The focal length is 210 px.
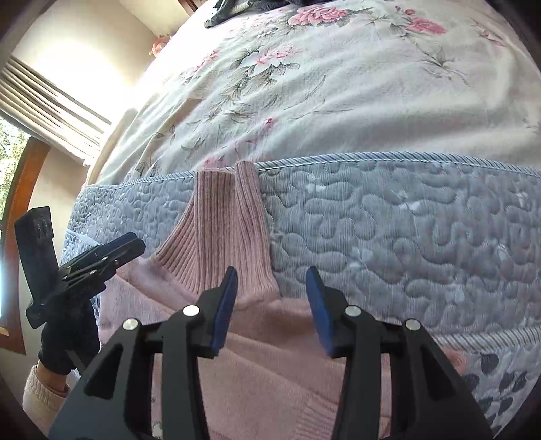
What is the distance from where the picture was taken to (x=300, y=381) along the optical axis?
0.135 metres

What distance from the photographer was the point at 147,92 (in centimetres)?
51.7

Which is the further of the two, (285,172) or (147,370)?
(285,172)

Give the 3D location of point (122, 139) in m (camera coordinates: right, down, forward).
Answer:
(-0.462, -0.258, 0.486)

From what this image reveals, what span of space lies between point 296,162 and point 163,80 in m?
0.618

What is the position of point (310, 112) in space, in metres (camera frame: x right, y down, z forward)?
(0.047, -0.130, 0.220)

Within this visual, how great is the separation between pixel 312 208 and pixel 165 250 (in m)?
0.187

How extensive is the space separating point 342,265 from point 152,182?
324 millimetres

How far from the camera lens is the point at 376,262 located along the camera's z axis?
0.151 m

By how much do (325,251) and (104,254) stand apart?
0.257 metres

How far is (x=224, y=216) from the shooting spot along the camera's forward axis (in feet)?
0.733

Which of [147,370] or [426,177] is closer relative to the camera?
[147,370]

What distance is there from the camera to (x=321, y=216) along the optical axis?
7.49 inches

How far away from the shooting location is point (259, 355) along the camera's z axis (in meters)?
0.160

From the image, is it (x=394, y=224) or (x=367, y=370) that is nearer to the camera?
(x=367, y=370)

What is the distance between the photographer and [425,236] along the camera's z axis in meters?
0.133

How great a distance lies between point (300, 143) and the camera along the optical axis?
0.217 m

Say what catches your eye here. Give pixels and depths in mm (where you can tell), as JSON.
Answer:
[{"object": "collar", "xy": [220, 230], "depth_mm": 220}, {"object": "sweater", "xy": [270, 338], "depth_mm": 162}, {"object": "window", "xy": [20, 189]}]
